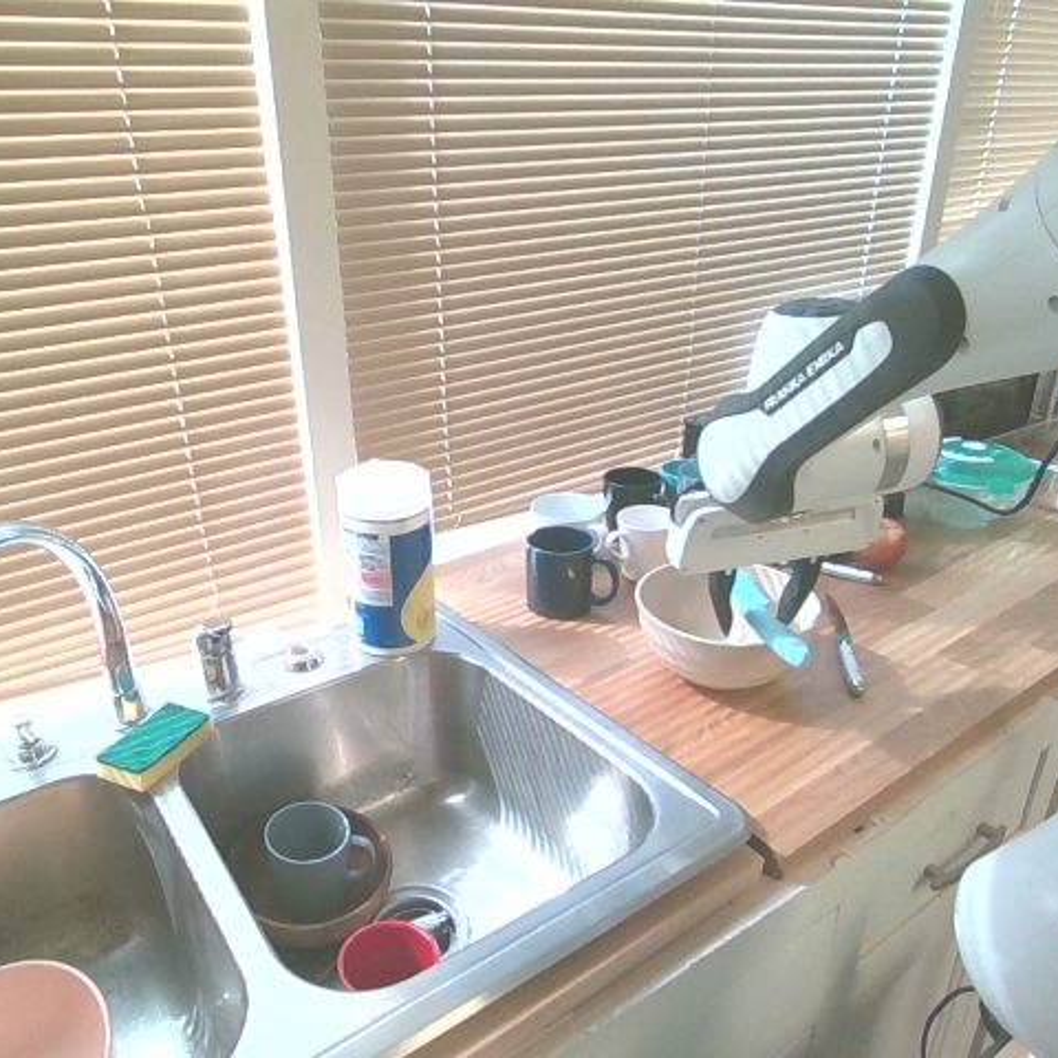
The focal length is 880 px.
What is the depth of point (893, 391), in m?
0.515
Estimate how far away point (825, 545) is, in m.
0.837
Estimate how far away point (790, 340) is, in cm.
69.8
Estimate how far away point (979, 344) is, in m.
0.478
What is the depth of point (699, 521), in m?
0.803
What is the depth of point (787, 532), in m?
0.823
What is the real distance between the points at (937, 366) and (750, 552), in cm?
35.6
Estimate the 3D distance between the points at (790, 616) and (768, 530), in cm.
13.3
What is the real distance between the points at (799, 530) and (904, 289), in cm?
36.4
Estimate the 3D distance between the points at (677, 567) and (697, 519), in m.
0.055
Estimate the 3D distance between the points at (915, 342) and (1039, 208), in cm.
8.3
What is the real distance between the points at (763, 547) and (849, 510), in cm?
8.5
